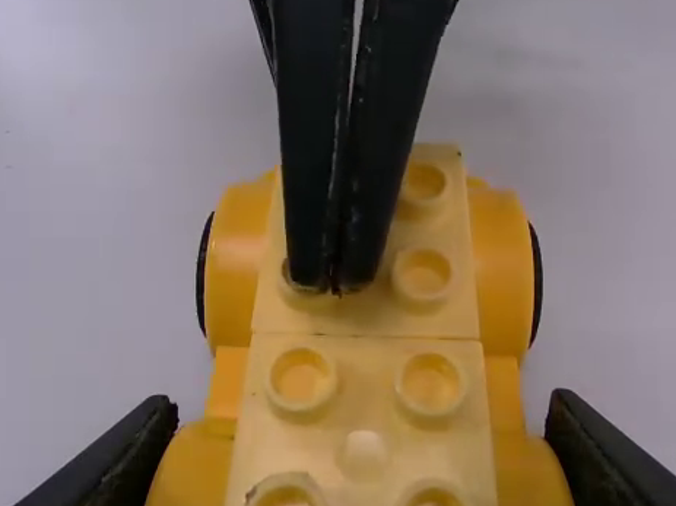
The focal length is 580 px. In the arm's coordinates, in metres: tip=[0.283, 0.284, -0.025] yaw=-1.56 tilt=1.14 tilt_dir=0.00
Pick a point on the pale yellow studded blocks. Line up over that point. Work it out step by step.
Pale yellow studded blocks: at (367, 417)
Spot straight below the gripper: (362, 427)
Gap right in the picture ~ 0.000 m
Gap up in the picture ~ -0.009 m
Picture right, in the arm's axes = (cos(yaw), sin(yaw)) = (cos(-1.56), sin(-1.56)) = (0.011, -1.000)
Picture up, in the arm's axes = (-sin(yaw), cos(yaw)) = (1.000, 0.011)
Move = gap right * picture right + gap up * picture up = 0.000 * (0.011, -1.000) + (-0.009) * (1.000, 0.011) = (-0.009, 0.000) m
Target = tip + move = (0.283, 0.284) + (-0.009, 0.000) = (0.274, 0.284) m
Distance to move = sqrt((-0.009)**2 + 0.000**2) = 0.009 m
Already lined up (within 0.02 m)? 0.009 < 0.02, so yes
